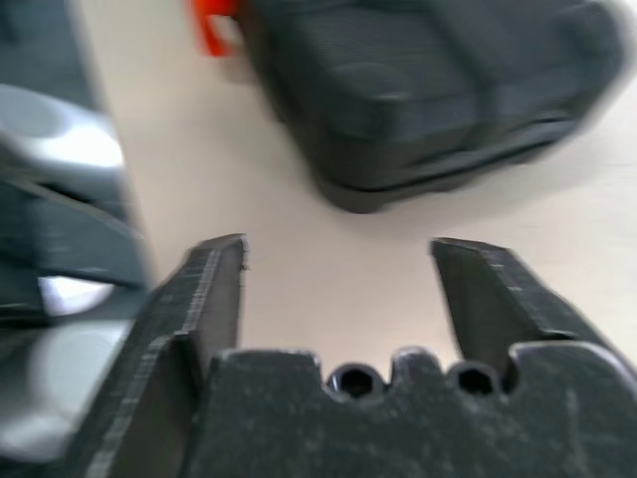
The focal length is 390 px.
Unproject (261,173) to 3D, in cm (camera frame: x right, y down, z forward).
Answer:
(-2.6, -3.0, 19.3)

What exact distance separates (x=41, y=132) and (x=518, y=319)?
16.57 inches

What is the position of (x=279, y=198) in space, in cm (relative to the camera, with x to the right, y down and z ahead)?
(-1.7, -1.8, 18.7)

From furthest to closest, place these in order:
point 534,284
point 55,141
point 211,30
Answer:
point 55,141 > point 211,30 > point 534,284

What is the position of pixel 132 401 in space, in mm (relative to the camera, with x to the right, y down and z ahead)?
(-27, 24, 57)

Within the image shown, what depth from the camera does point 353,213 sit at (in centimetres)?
18.3

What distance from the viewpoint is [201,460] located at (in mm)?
46

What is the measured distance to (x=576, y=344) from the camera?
0.06m

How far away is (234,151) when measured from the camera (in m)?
0.20

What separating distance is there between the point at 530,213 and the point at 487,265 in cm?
12.6

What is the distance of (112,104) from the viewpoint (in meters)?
0.21

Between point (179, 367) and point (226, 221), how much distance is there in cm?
12.3

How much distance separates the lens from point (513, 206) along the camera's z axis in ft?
0.60

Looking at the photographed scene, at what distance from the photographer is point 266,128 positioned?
20.3 cm

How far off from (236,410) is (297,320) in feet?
0.35

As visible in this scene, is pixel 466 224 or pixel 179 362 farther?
pixel 466 224

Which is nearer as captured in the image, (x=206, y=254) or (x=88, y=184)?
(x=206, y=254)

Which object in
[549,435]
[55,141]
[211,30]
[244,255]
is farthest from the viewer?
[55,141]

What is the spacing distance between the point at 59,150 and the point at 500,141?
0.37 meters

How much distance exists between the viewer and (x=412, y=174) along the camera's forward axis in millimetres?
157

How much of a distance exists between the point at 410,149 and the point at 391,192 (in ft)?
0.09

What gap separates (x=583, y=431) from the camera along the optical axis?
0.05 meters

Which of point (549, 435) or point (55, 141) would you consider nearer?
point (549, 435)
